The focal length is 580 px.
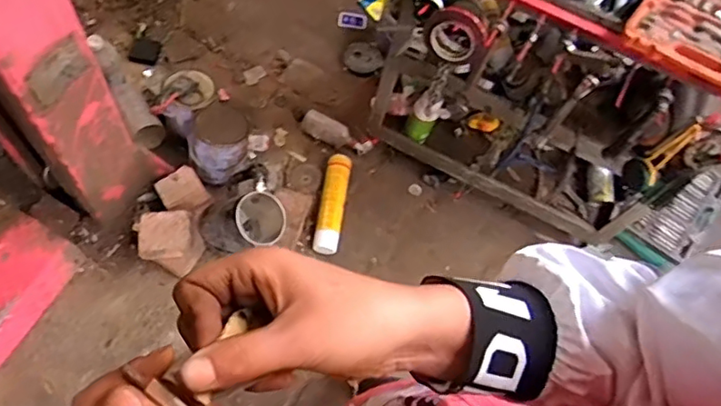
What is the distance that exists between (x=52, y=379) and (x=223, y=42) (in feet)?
3.692

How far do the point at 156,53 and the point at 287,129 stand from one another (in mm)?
495

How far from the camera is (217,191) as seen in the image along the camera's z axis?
1635 mm

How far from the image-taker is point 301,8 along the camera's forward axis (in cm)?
196.4

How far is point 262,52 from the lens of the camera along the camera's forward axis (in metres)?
1.906

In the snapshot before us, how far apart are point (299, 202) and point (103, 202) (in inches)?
20.39

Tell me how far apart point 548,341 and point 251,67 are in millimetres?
1619

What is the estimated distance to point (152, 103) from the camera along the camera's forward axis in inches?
61.52

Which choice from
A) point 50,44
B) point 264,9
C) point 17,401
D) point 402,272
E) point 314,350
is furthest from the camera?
point 264,9

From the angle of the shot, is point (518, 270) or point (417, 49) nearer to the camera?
point (518, 270)

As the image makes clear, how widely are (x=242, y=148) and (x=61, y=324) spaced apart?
0.647 m

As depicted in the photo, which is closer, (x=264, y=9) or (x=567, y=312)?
(x=567, y=312)

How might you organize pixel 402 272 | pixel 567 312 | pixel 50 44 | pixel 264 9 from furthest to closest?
pixel 264 9
pixel 402 272
pixel 50 44
pixel 567 312

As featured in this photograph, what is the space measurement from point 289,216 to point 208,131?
31.1cm

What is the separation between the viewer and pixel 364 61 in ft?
6.158

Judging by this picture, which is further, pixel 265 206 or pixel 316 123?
pixel 316 123

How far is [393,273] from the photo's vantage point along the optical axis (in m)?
1.648

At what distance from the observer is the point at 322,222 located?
1.614 m

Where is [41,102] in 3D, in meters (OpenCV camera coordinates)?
(-0.587, -0.185, 1.011)

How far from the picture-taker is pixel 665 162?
1.169 meters

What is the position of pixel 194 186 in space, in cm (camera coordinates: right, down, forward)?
(-44.3, -4.3, 150.4)

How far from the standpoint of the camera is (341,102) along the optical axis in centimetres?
179.7

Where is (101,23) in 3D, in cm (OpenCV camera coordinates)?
(-84.0, -58.1, 180.6)
